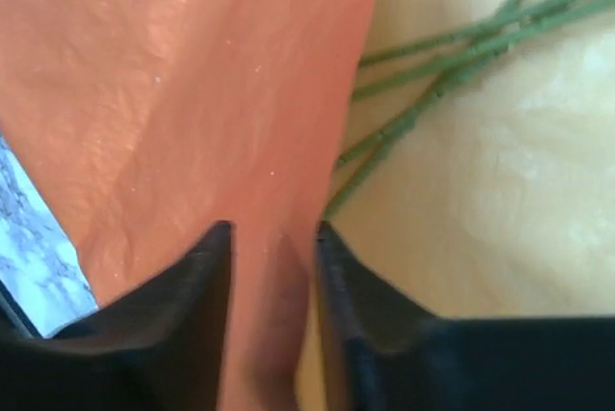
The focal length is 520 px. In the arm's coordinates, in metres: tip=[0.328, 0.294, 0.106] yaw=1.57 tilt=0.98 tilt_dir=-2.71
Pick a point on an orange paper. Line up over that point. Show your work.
Orange paper: pixel (154, 28)
Where the gripper would land: (386, 203)
Gap right in the picture: about -0.129 m
Gap up in the picture: about 0.092 m
Picture right, in the arm's axes = (cos(yaw), sin(yaw)) = (cos(1.57), sin(1.57)) = (0.001, 1.000)
Picture up, in the arm's axes = (-sin(yaw), cos(yaw)) = (-1.000, 0.001)
Move = gap right * picture right + gap up * picture up = -0.129 * (0.001, 1.000) + 0.092 * (-1.000, 0.001) = (-0.092, -0.129) m
Target = tip + move = (0.328, 0.294) + (-0.092, -0.129) = (0.236, 0.165) m
Distance to move = sqrt((-0.092)^2 + (-0.129)^2) = 0.158 m
Lined up before the move (within 0.02 m)? 0.158 >= 0.02, so no
